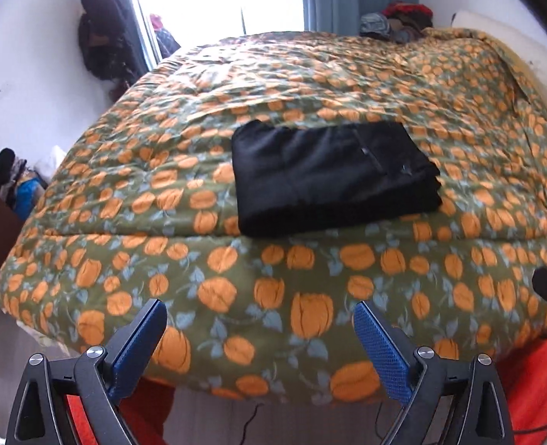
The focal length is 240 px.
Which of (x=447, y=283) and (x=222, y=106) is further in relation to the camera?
(x=222, y=106)

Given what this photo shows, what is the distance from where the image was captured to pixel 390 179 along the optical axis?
0.301m

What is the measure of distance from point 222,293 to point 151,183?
256 mm

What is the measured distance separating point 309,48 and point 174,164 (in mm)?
932

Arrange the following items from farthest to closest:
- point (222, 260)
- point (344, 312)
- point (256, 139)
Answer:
1. point (256, 139)
2. point (222, 260)
3. point (344, 312)

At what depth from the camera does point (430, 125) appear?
0.484 m

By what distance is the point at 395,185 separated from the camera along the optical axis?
293 millimetres

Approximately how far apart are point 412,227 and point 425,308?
112 mm

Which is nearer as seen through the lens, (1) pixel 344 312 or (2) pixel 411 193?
(1) pixel 344 312

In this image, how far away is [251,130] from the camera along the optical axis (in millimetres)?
424

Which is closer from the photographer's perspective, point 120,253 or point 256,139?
point 120,253

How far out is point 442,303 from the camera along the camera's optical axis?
215 mm

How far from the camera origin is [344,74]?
26.73 inches

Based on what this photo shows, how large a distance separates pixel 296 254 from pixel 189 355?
0.161 metres

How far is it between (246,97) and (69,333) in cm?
61.6

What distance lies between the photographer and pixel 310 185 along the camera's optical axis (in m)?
0.303

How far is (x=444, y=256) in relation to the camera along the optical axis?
0.253m

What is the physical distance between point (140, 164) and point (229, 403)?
0.660 m

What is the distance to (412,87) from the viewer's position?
0.644 meters

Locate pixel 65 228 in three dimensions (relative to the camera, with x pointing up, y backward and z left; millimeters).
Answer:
(-6, -334, 409)

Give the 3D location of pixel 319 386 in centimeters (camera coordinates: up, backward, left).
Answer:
(-15.7, -18.6, -4.8)

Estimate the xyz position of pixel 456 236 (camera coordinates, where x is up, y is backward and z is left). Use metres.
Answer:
(-0.016, -0.273, -0.271)

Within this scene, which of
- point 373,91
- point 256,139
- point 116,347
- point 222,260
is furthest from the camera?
point 373,91
